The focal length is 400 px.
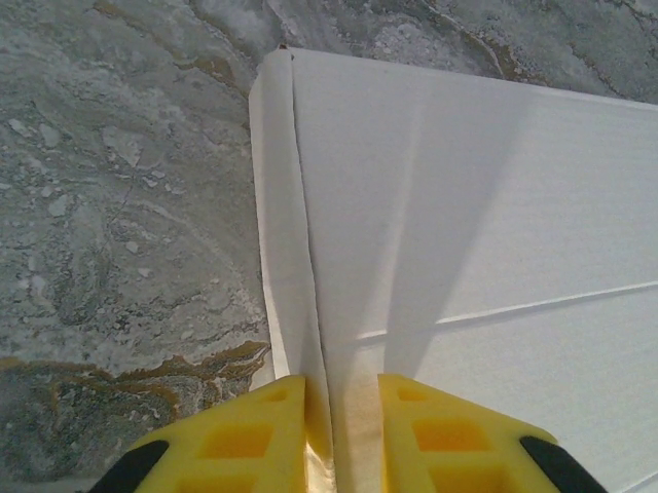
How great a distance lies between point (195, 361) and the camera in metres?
0.104

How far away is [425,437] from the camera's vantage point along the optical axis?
70 mm

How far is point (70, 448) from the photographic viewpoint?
0.297 ft

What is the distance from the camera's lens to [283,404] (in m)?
0.076

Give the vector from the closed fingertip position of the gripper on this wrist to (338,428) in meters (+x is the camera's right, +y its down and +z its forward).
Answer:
(0.000, 0.012, 0.010)

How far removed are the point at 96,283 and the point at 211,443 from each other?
52mm

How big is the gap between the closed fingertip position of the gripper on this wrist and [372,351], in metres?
0.021

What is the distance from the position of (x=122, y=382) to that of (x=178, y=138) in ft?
0.209

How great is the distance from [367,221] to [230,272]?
0.040 m

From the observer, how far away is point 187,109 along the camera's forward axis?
0.360 feet

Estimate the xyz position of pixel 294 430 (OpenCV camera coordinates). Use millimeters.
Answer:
(-7, 30, 66)

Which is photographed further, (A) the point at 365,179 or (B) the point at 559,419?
(B) the point at 559,419

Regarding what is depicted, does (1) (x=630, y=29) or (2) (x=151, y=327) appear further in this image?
(1) (x=630, y=29)

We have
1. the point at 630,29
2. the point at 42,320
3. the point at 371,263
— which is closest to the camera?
the point at 42,320

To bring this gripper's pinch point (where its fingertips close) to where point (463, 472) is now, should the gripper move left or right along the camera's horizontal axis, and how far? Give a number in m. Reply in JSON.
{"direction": "right", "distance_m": 0.017}

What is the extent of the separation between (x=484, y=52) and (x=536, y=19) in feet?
0.135

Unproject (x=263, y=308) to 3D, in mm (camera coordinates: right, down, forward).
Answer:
(-20, 17, 113)

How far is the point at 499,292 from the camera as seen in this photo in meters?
0.138

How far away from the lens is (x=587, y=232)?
16.7cm

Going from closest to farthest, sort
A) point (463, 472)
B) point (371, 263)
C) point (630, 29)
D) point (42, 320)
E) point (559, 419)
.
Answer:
point (463, 472) < point (42, 320) < point (371, 263) < point (559, 419) < point (630, 29)

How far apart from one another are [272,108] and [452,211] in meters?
0.064

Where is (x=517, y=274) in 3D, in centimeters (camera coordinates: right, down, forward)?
(6.5, 1.0, 14.3)

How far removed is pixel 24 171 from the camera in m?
0.092

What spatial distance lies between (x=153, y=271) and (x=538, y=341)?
0.431ft

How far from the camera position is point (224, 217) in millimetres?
111

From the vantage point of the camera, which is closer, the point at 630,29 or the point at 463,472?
the point at 463,472

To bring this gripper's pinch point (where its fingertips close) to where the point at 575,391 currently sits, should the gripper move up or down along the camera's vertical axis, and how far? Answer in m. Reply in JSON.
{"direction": "down", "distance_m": 0.022}
